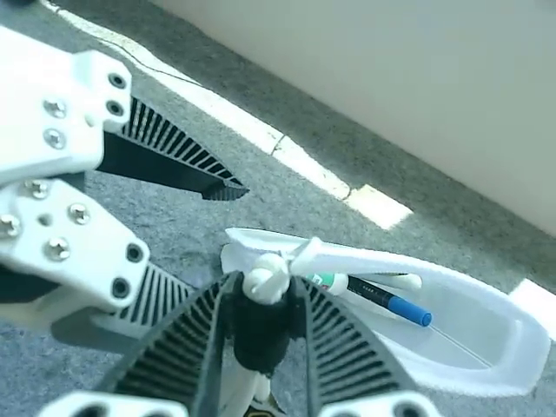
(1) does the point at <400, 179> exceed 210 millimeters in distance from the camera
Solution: Yes
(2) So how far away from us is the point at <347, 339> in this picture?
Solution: Maybe 9.3 centimeters.
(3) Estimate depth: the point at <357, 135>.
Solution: Estimated at 49.8 centimeters.
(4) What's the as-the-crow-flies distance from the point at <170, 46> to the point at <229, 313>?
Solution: My estimate is 46.7 centimeters.
